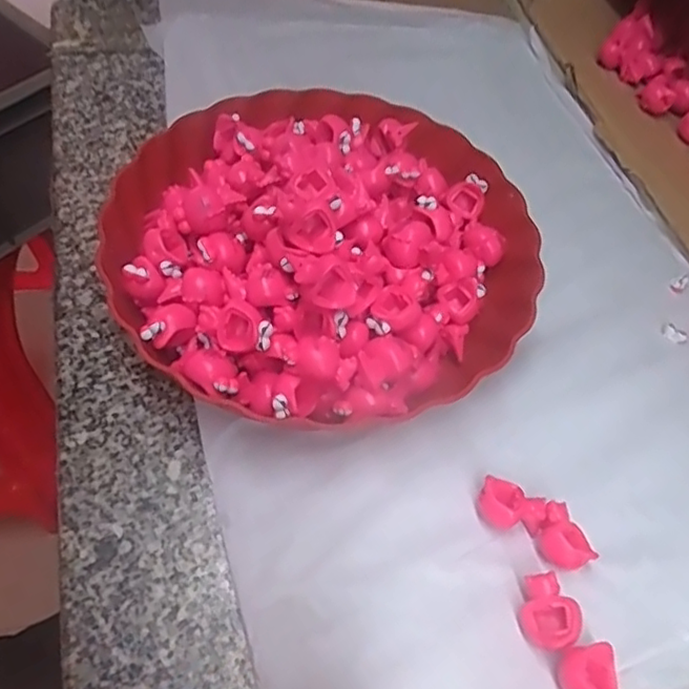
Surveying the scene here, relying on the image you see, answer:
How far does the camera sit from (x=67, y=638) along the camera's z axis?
292 mm

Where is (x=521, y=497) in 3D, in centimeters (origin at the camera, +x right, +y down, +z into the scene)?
(8.9, 7.6, 32.5)

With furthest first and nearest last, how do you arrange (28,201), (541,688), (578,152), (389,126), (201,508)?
(28,201)
(578,152)
(389,126)
(201,508)
(541,688)

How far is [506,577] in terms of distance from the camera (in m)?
0.32

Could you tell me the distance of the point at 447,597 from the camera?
0.31 m

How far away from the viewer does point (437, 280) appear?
365 millimetres

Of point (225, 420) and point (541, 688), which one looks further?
point (225, 420)

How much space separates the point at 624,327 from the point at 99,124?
392 millimetres

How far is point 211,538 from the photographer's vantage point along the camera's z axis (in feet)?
1.05

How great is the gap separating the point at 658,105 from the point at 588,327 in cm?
23.0

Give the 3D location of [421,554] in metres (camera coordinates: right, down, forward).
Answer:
(0.038, 0.102, 0.317)

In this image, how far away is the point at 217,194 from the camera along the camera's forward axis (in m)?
0.35

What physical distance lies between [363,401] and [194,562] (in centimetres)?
11.3

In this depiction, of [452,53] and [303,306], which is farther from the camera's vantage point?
[452,53]

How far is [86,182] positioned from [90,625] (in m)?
0.29

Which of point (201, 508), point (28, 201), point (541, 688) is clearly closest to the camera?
point (541, 688)

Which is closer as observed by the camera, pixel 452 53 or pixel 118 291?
pixel 118 291

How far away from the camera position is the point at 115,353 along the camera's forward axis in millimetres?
373

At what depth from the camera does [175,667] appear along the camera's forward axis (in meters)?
0.29

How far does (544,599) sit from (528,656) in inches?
1.06

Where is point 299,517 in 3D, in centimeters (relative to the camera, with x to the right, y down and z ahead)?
(-2.2, 8.6, 32.2)

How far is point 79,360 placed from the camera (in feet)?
1.21

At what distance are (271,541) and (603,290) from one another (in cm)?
26.7
